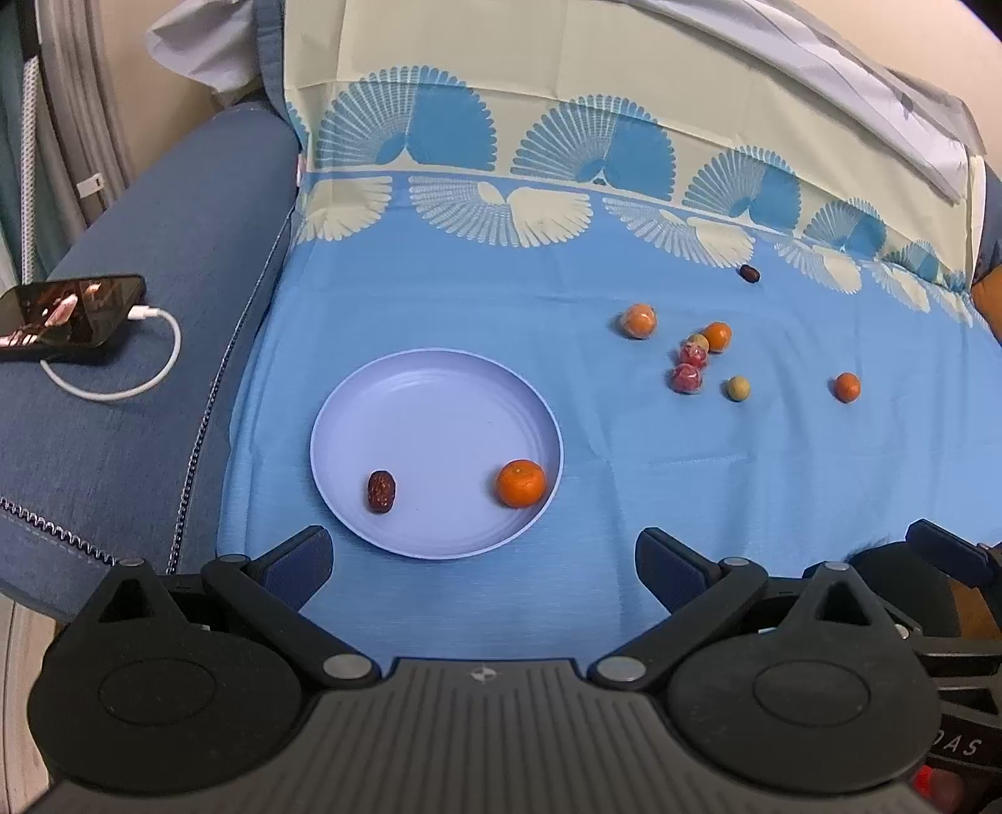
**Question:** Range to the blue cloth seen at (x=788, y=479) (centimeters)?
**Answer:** It's about 39 centimeters away.

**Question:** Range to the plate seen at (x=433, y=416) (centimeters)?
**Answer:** It's about 40 centimeters away.

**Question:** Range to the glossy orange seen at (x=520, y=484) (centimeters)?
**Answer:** It's about 34 centimeters away.

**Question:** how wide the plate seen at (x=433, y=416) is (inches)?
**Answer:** About 8 inches, judging by the image.

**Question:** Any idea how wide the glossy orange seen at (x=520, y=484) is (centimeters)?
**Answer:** Probably around 4 centimeters.

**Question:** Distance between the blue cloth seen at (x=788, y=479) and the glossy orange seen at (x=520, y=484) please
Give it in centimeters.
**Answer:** Just about 28 centimeters.

